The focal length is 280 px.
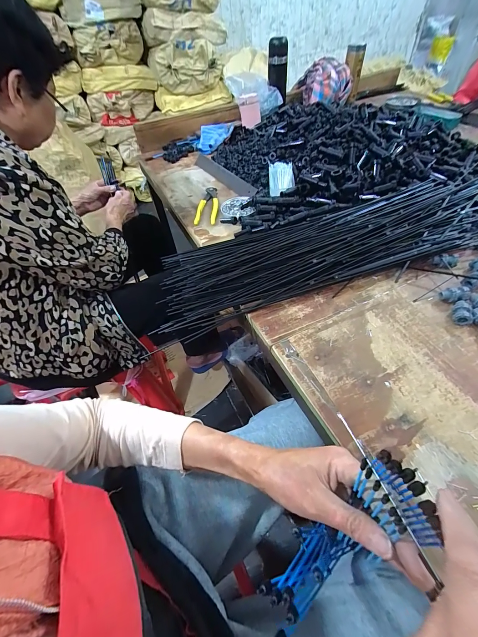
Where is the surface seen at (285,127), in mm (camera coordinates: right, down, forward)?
(137, -564, 821)

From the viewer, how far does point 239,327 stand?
3.652 feet

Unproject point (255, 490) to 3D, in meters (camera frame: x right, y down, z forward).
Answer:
(0.023, 0.238, 0.386)

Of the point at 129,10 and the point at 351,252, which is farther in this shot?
the point at 129,10

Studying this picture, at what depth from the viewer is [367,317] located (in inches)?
17.39

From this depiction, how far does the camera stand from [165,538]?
14.06 inches

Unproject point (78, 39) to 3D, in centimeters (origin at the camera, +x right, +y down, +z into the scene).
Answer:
(-82.6, -143.1, 143.0)

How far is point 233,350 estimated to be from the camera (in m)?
1.026

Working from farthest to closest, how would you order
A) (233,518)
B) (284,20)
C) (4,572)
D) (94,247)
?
(284,20) > (94,247) > (233,518) > (4,572)

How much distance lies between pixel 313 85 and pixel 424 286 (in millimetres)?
889

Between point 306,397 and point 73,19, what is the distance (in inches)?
81.76

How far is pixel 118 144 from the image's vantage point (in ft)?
5.999

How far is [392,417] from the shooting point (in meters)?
0.341

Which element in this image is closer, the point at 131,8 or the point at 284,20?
the point at 131,8

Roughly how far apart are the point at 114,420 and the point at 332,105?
99.1cm

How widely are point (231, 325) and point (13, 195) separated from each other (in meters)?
0.775

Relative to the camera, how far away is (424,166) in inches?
25.28

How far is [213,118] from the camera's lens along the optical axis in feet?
3.108

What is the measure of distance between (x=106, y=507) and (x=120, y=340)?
0.477 metres

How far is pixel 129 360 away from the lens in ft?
2.414

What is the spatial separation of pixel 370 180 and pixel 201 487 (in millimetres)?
688

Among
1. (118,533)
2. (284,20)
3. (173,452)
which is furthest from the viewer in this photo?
(284,20)
